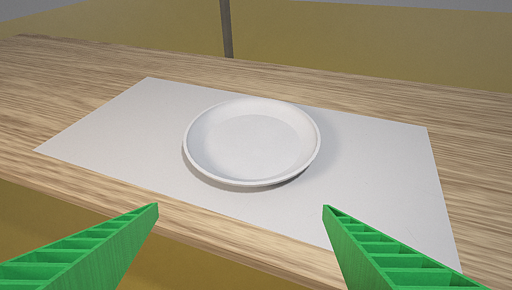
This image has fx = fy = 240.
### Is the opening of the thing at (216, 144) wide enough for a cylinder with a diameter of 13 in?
nope

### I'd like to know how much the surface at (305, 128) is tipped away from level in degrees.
39°

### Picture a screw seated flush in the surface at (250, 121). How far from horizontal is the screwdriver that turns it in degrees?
90°

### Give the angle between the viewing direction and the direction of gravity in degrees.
49°

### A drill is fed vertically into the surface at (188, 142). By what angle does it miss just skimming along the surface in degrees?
32°

